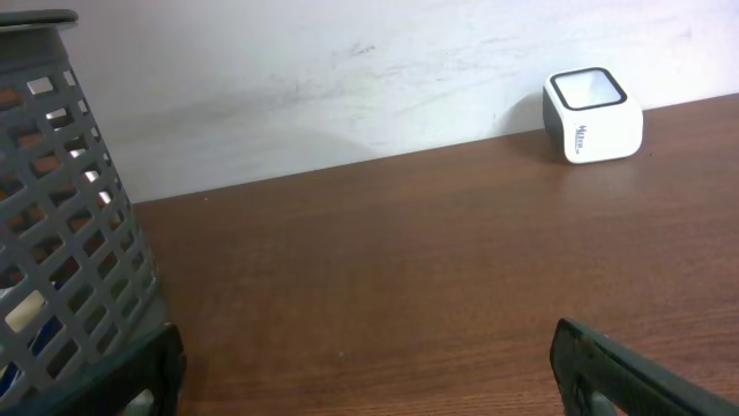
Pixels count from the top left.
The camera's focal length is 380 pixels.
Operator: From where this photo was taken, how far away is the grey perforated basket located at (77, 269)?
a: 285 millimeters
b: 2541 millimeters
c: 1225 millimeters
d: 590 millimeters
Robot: a
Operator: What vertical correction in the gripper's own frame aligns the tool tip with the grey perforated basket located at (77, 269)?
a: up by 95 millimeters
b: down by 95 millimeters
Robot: b
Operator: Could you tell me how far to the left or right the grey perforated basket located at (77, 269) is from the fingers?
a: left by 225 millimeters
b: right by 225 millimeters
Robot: a
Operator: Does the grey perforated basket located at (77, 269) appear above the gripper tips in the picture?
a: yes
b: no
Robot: a
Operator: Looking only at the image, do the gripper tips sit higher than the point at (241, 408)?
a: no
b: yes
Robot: b
